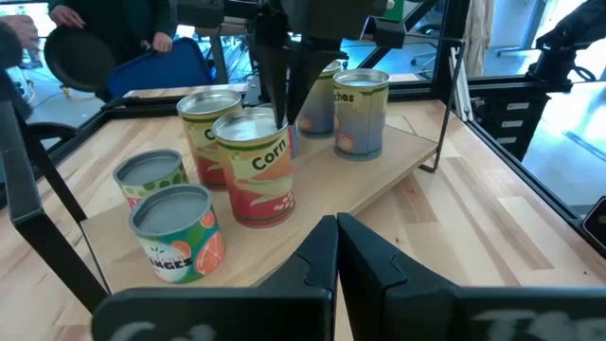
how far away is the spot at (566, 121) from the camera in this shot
approximately 2141 mm

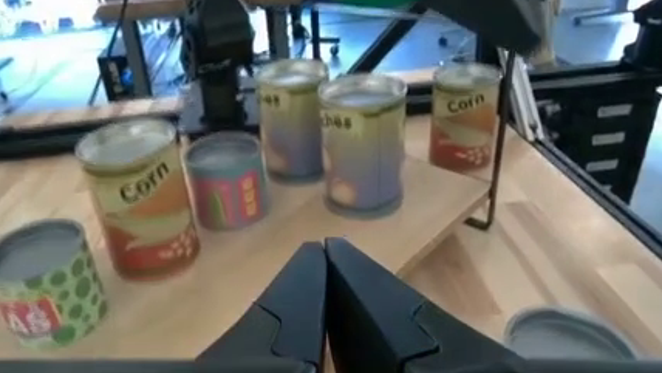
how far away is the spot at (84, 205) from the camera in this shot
approximately 527 mm

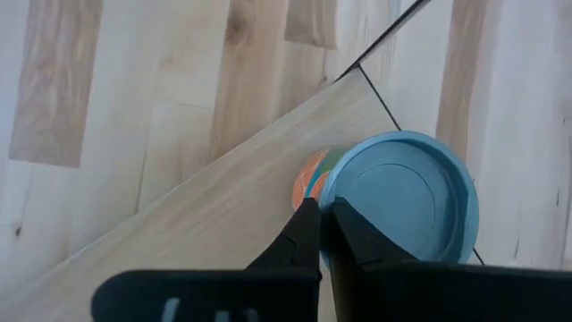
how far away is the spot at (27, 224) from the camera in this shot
approximately 200 mm

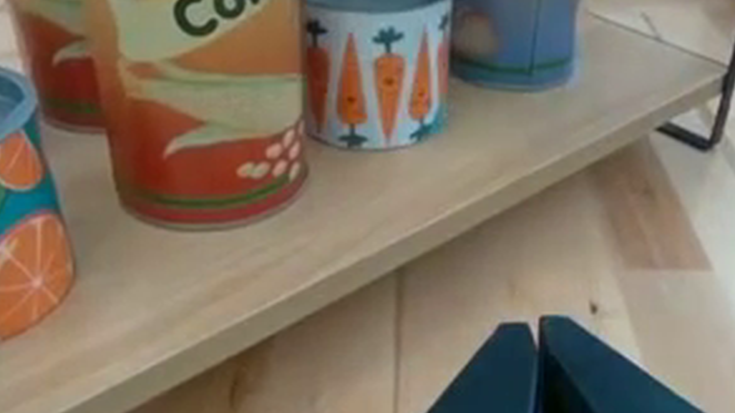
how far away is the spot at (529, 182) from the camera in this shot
approximately 311 mm

